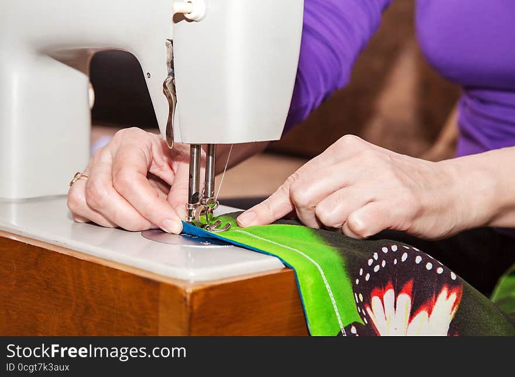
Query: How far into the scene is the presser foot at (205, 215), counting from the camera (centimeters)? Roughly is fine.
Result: Approx. 67 centimeters
